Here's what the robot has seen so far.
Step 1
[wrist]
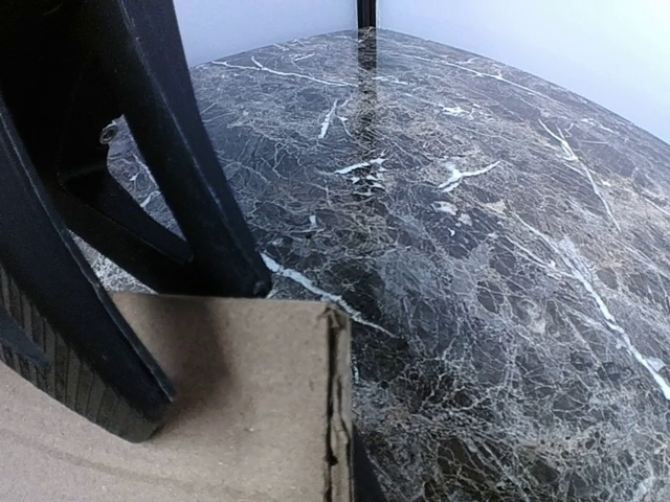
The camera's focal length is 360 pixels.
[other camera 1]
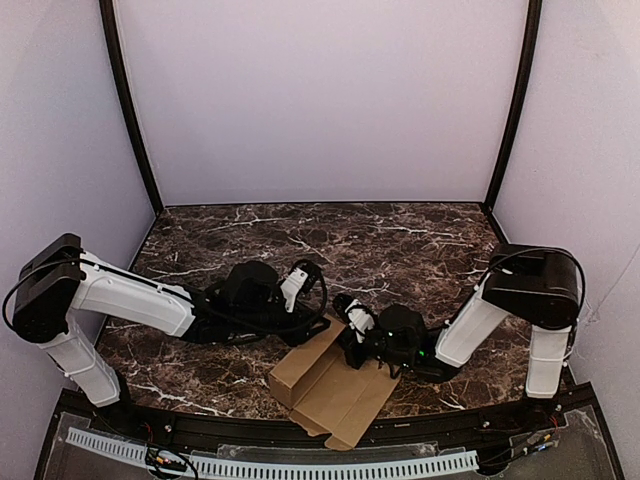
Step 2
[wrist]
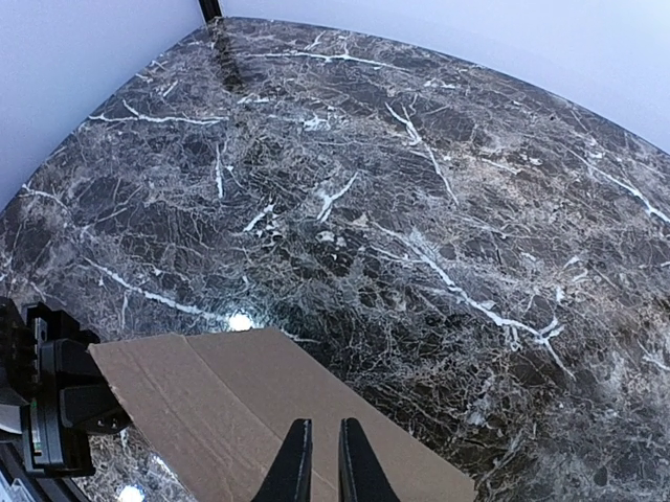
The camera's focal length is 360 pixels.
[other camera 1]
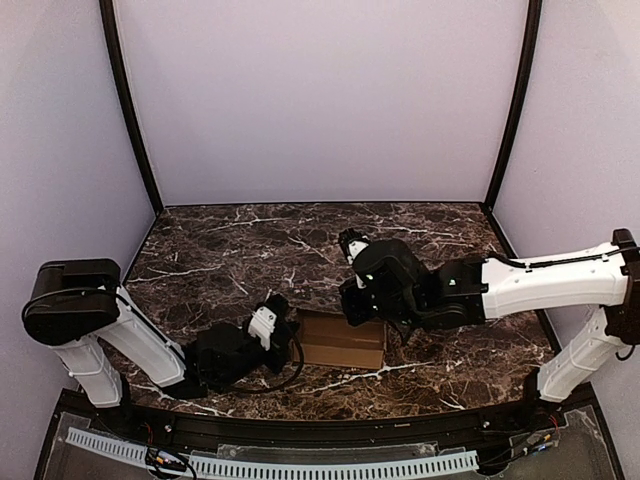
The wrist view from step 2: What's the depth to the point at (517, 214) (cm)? Looks like 32.2 cm.
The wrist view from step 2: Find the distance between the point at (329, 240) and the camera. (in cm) About 32.5 cm.
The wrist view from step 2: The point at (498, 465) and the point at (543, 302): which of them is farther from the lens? That would be the point at (543, 302).
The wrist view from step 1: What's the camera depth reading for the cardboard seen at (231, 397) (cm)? 4.8 cm.
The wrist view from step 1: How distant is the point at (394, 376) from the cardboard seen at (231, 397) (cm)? My estimate is 10.6 cm.
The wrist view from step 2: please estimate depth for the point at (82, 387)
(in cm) Estimated at 14.6 cm.
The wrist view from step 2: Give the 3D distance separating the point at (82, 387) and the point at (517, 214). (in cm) I'd say 37.7 cm.
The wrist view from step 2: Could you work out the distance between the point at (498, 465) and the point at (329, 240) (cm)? 24.0 cm
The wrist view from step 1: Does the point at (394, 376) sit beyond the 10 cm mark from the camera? yes
